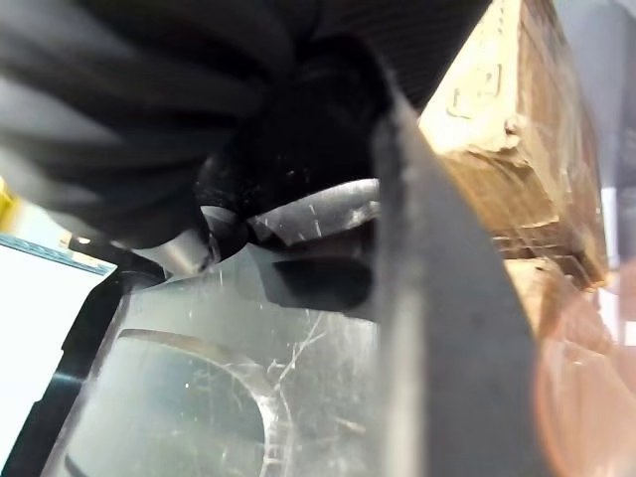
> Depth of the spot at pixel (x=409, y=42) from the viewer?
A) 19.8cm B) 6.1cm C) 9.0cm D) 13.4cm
B
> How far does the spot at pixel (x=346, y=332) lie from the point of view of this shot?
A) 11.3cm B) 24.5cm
A
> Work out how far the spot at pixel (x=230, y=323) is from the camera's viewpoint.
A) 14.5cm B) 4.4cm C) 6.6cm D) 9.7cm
A
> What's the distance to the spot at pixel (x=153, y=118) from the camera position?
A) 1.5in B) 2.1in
B
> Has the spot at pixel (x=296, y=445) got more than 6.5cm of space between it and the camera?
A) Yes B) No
A
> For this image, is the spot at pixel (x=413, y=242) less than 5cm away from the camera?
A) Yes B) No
B
